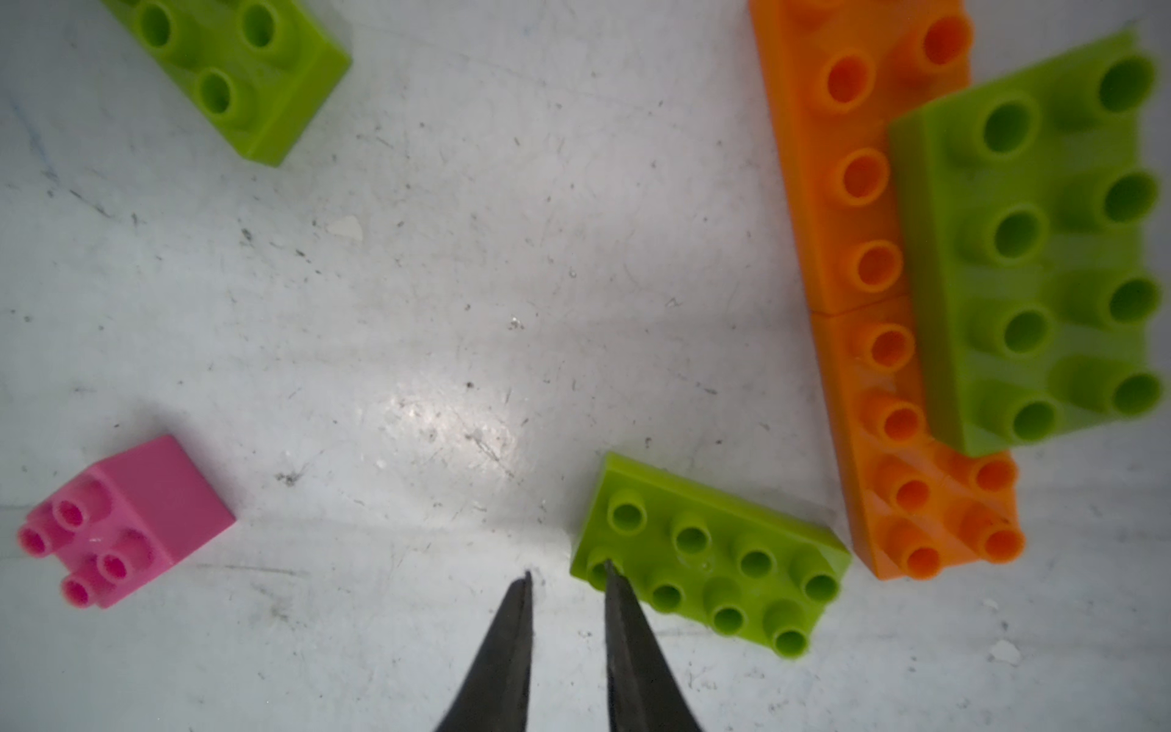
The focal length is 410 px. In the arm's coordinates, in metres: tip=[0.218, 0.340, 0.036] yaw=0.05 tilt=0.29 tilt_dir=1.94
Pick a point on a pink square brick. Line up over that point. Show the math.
Pink square brick: pixel (140, 509)
Spot straight below the gripper: (581, 570)
Offset right in the image ≈ -0.114 m
Offset up in the image ≈ 0.014 m
Image right, in the arm's axes = (cos(yaw), sin(yaw)) = (cos(0.05), sin(0.05)) = (0.999, 0.050)
Image up, in the arm's axes = (-sin(yaw), cos(yaw)) = (-0.050, 0.999)
Move = offset right × image right + offset up × image up = -0.114 × (0.999, 0.050) + 0.014 × (-0.050, 0.999) = (-0.115, 0.008) m
Goal = tip + move = (0.218, 0.340) + (-0.115, 0.008) = (0.103, 0.348) m
Length of the move = √((-0.115)² + 0.008²) = 0.115 m
Lined up already (within 0.02 m)? 0.115 ≥ 0.02, so no
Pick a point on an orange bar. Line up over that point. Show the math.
Orange bar: pixel (855, 59)
Spot straight below the gripper: (581, 570)
Offset right in the image ≈ 0.051 m
Offset up in the image ≈ 0.106 m
Image right, in the arm's axes = (cos(yaw), sin(yaw)) = (cos(0.05), sin(0.05)) = (0.999, 0.050)
Image up, in the arm's axes = (-sin(yaw), cos(yaw)) = (-0.050, 0.999)
Move = offset right × image right + offset up × image up = 0.051 × (0.999, 0.050) + 0.106 × (-0.050, 0.999) = (0.046, 0.108) m
Goal = tip + move = (0.218, 0.340) + (0.046, 0.108) = (0.264, 0.448) m
Length of the move = √(0.046² + 0.108²) = 0.117 m
Lined up already (within 0.02 m)? 0.117 ≥ 0.02, so no
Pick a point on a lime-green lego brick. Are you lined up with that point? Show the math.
Lime-green lego brick: pixel (726, 562)
Spot straight below the gripper: (581, 570)
Offset right in the image ≈ 0.036 m
Offset up in the image ≈ 0.004 m
Image right, in the arm's axes = (cos(yaw), sin(yaw)) = (cos(0.05), sin(0.05)) = (0.999, 0.050)
Image up, in the arm's axes = (-sin(yaw), cos(yaw)) = (-0.050, 0.999)
Move = offset right × image right + offset up × image up = 0.036 × (0.999, 0.050) + 0.004 × (-0.050, 0.999) = (0.036, 0.006) m
Goal = tip + move = (0.218, 0.340) + (0.036, 0.006) = (0.254, 0.346) m
Length of the move = √(0.036² + 0.006²) = 0.036 m
Lined up (within 0.02 m)? 0.036 ≥ 0.02, so no
